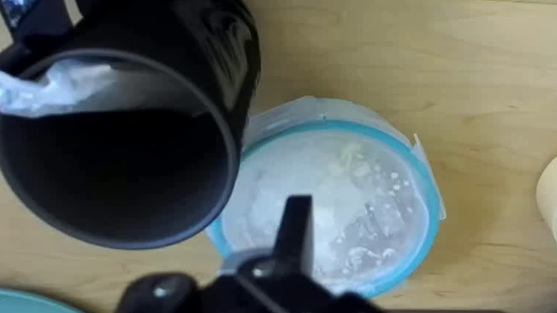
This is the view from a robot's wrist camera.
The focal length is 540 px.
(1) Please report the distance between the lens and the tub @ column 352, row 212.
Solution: 38.8 cm.
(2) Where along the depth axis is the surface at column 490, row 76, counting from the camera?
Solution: 40.5 cm.
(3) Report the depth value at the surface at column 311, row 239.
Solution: 14.3 cm.
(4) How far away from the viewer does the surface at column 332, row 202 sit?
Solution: 38.4 cm.
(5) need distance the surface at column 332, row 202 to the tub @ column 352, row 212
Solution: 1.7 cm.
